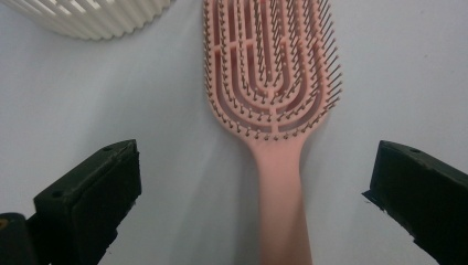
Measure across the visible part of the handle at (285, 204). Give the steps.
Real span ≈ 2.1 cm
Endpoints: (260, 206), (303, 203)
Span in pixels = sqrt((303 - 260)^2 + (206 - 203)^2) = 43 px
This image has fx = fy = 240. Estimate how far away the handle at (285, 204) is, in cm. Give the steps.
Distance = focal length * real span / span in pixels = 240 * 2.1 / 43 = 11.7 cm
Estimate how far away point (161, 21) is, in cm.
16.0
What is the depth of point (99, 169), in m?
0.067
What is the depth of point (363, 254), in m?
0.131
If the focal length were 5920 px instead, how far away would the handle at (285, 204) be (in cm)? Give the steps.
Distance = focal length * real span / span in pixels = 5920 * 2.1 / 43 = 289.1 cm
